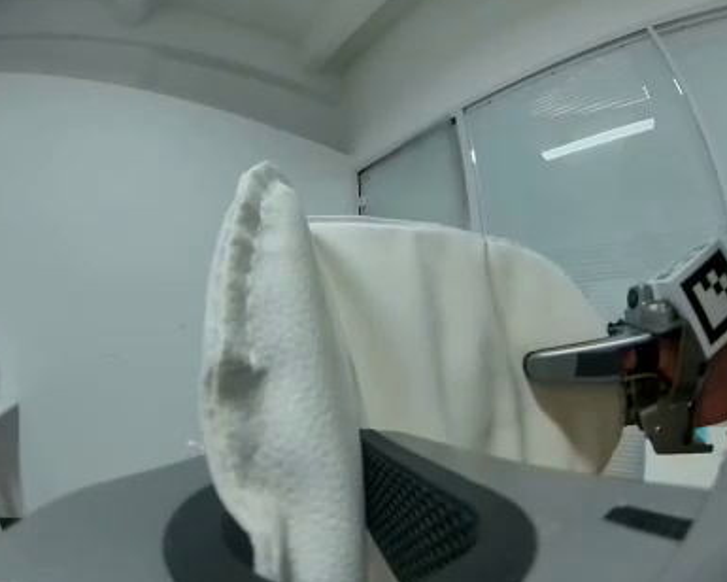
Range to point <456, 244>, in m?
0.2 metres
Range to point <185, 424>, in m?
1.4 metres
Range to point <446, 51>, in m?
1.7 metres
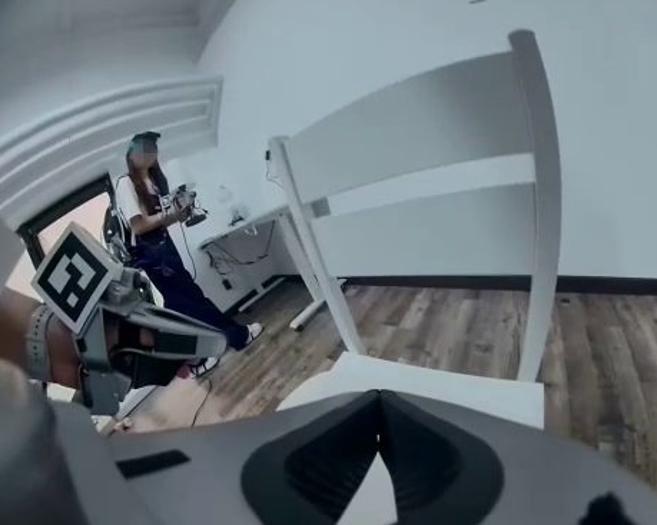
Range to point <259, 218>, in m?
1.2 metres
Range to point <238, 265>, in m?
2.3 metres
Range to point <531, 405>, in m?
0.2 metres
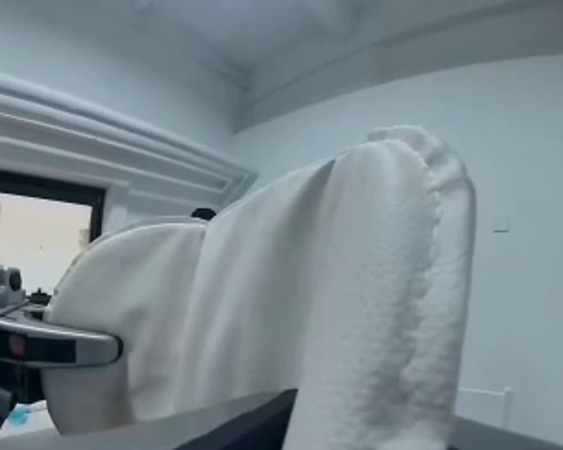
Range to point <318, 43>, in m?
2.5 metres
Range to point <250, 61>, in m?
2.9 metres
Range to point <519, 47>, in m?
1.4 metres
